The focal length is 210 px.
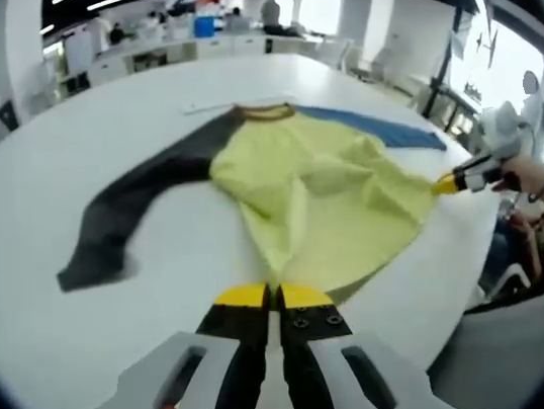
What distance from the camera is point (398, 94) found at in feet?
11.243

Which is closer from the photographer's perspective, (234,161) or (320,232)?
(320,232)

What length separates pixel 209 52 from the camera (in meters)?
1.735

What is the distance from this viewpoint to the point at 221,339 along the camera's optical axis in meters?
0.065

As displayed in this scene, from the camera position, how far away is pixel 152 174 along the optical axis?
0.815ft

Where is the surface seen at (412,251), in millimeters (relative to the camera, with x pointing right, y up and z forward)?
(177, -62, 227)

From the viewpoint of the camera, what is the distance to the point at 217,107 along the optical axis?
428mm

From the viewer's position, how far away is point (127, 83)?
58.2cm

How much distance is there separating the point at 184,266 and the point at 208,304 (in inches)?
1.81

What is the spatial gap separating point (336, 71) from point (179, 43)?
1.702 m

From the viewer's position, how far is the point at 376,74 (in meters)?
2.794

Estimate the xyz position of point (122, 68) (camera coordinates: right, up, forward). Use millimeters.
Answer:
(-1461, 1296, 1394)

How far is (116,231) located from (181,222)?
83 millimetres

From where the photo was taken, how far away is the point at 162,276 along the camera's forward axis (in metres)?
0.184

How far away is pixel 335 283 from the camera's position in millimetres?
191

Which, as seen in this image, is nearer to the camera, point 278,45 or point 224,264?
point 224,264

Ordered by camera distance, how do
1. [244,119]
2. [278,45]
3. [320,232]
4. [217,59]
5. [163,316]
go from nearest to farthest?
[163,316] < [320,232] < [244,119] < [217,59] < [278,45]

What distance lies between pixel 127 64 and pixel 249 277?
258.3cm

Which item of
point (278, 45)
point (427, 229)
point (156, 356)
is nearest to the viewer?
point (156, 356)

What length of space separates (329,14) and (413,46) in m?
2.178

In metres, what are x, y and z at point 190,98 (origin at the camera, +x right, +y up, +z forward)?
(-0.203, 0.260, 0.460)

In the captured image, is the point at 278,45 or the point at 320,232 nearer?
the point at 320,232

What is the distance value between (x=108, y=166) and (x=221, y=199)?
0.218m
